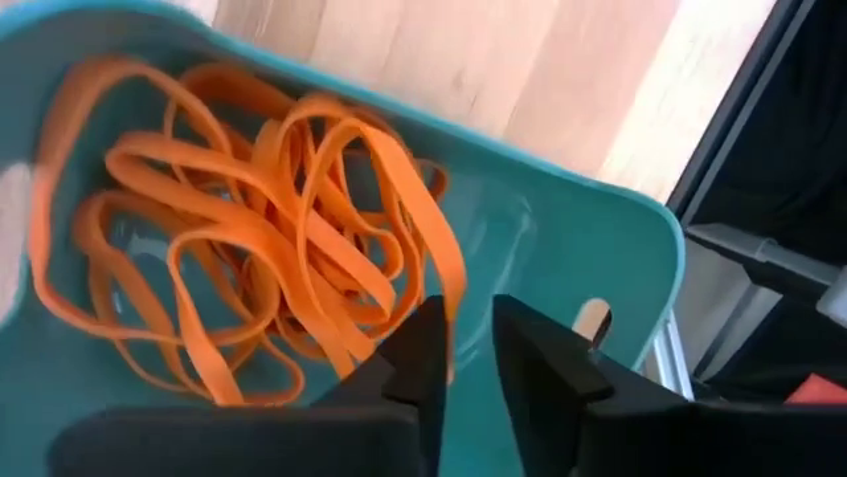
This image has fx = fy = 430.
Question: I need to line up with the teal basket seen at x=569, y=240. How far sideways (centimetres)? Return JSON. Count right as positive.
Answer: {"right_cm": 3.9}

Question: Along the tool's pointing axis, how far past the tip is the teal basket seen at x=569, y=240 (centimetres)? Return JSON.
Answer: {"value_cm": 4.2}

